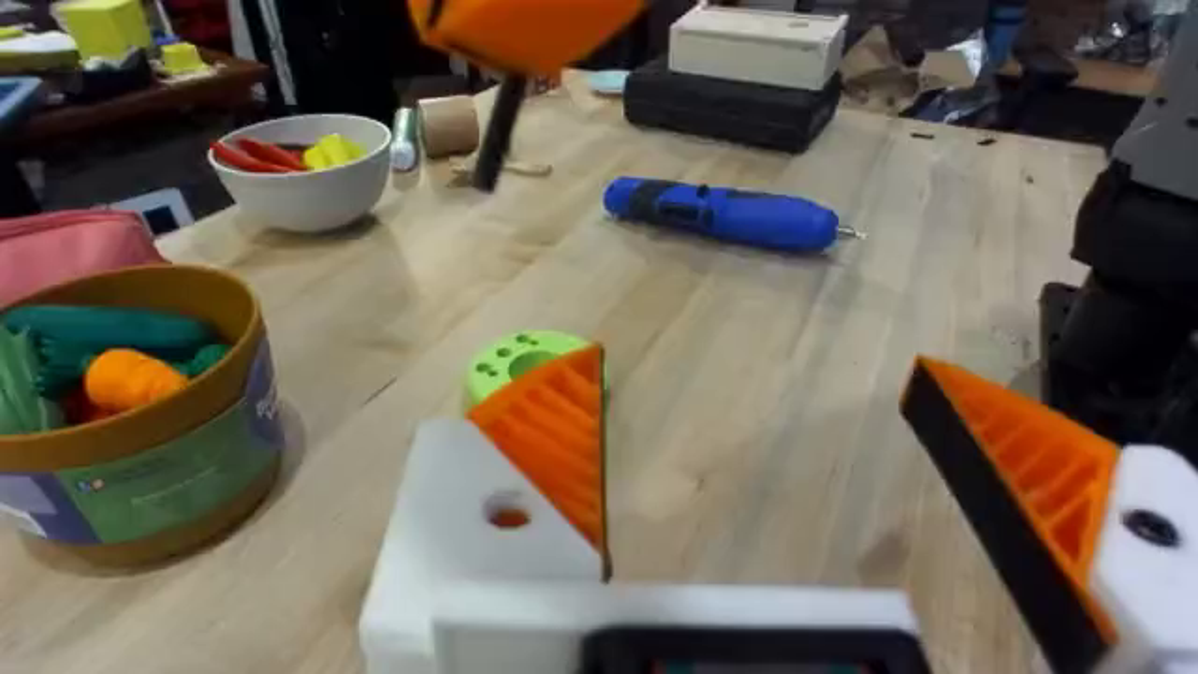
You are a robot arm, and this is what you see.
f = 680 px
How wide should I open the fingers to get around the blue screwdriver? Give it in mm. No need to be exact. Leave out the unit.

43

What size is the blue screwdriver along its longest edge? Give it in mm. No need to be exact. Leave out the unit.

232

